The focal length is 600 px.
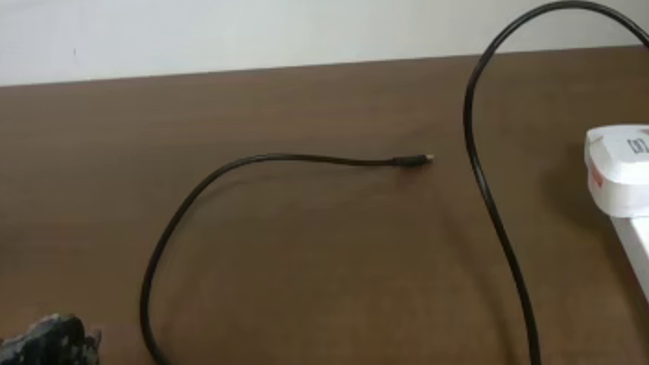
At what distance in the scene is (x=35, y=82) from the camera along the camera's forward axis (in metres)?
0.678

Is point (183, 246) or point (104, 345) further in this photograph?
point (183, 246)

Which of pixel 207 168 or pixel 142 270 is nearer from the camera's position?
pixel 142 270

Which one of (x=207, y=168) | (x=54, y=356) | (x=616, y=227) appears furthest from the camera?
(x=207, y=168)

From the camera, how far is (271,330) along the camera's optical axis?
1.097ft

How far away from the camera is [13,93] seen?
665 millimetres

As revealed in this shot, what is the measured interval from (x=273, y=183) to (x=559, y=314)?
22.5 cm

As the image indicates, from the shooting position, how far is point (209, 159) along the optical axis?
494 mm

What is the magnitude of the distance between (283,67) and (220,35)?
7.2 centimetres

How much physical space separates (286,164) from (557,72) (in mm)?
273

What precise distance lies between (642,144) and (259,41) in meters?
0.406

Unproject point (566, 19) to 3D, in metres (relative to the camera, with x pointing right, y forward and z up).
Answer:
(0.243, 0.567, 0.163)

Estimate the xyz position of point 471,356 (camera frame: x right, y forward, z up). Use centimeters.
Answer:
(7.4, 30.0, -8.6)

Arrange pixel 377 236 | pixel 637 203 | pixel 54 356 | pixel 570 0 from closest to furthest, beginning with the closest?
pixel 54 356 → pixel 637 203 → pixel 377 236 → pixel 570 0

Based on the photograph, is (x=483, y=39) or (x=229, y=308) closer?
(x=229, y=308)

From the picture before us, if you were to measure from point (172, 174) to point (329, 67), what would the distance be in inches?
8.44

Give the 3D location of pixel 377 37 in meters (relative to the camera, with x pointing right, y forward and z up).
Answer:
(0.055, 0.603, 0.149)

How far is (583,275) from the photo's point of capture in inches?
13.06

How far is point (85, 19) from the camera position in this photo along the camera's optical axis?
2.067 feet

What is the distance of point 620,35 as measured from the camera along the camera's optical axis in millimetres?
570

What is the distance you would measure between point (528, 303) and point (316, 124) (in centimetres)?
26.3

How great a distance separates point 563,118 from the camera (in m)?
0.471

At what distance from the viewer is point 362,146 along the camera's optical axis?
18.84 inches
